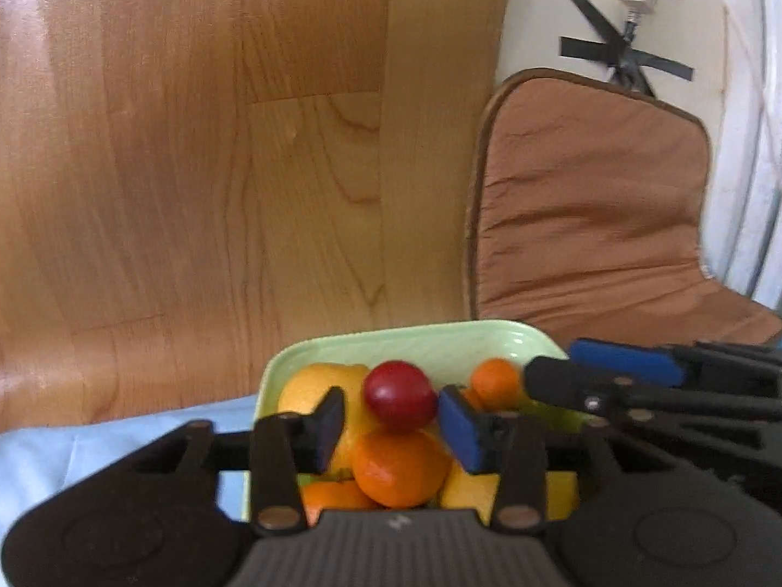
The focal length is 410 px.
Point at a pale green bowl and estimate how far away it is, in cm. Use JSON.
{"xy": [443, 347], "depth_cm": 25.3}
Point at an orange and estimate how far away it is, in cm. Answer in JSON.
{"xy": [400, 468], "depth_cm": 14.7}
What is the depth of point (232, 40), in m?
0.187
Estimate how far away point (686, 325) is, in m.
0.316
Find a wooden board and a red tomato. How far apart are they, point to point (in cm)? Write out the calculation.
Wooden board: at (198, 172), depth ≈ 22.8 cm
Red tomato: at (400, 394), depth ≈ 14.7 cm
Offset in the image plane ≈ 17.4 cm
Depth offset = 22.8 − 14.7 = 8.1 cm
Straight-line distance = √(offset in the image plane² + depth offset²) = √(17.4² + 8.1²) = 19.2 cm
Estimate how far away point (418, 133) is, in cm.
27.0
